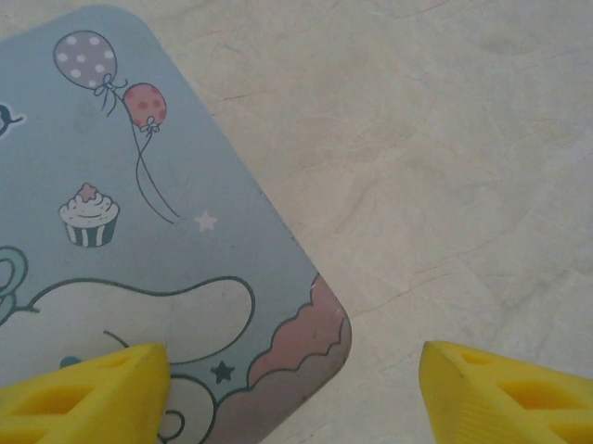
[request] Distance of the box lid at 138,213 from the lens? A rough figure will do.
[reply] 10cm, roughly.
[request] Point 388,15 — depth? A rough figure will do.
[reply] Point 388,15 sits about 22cm away.
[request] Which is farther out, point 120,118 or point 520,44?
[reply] Looks like point 520,44.
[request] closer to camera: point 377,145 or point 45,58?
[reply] Point 45,58, by the look of it.
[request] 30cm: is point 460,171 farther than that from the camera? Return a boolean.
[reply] False
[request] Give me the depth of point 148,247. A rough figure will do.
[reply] I'd estimate 10cm.
